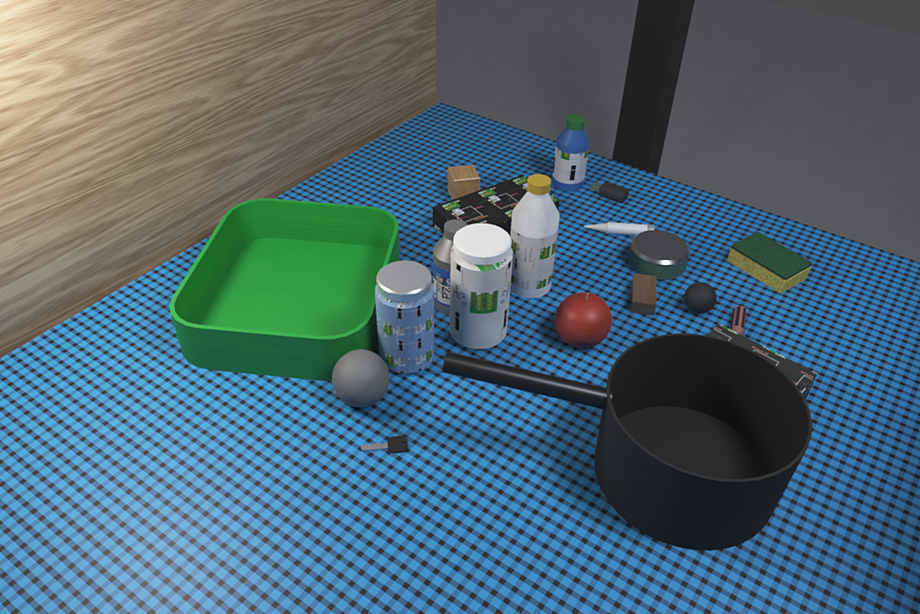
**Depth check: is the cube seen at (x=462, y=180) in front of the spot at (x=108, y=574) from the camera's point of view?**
No

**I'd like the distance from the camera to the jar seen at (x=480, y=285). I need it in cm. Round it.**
91 cm

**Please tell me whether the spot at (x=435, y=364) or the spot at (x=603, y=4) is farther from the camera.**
The spot at (x=603, y=4)

